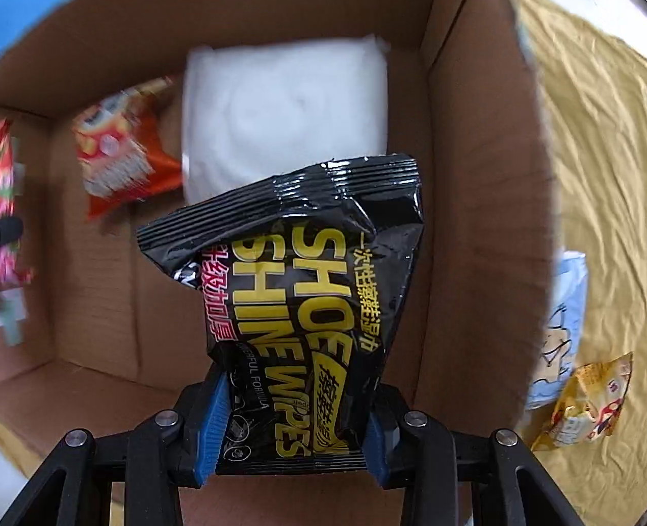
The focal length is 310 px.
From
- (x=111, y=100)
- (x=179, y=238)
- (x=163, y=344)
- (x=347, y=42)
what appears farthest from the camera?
(x=163, y=344)

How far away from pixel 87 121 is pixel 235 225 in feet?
0.557

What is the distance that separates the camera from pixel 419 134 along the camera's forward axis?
16.3cm

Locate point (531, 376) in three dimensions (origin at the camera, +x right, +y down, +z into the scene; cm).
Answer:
(5.8, 3.0, 6.9)

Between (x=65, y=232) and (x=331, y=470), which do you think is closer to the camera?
(x=331, y=470)

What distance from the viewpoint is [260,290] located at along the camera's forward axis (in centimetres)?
8.2

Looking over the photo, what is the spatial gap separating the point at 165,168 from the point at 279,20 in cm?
11.2

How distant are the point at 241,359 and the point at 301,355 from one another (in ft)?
0.062

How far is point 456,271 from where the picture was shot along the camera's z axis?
0.435ft

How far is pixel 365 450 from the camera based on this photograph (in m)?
0.082

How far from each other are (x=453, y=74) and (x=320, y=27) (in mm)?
90

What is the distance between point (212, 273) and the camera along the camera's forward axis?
8.4 centimetres

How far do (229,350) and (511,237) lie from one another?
9.2 cm

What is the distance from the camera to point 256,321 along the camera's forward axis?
0.275 feet

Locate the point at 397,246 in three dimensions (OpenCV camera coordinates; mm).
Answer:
(20, -4, 83)

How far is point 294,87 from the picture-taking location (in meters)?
0.119

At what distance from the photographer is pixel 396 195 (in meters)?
0.083

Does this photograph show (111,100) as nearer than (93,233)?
Yes

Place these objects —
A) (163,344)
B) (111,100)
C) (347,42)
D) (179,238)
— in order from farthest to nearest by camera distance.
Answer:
(163,344) > (111,100) > (347,42) > (179,238)

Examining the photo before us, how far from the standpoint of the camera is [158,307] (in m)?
0.200

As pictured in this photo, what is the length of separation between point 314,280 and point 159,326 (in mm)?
170

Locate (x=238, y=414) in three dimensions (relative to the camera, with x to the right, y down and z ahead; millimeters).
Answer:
(-28, 52, 96)
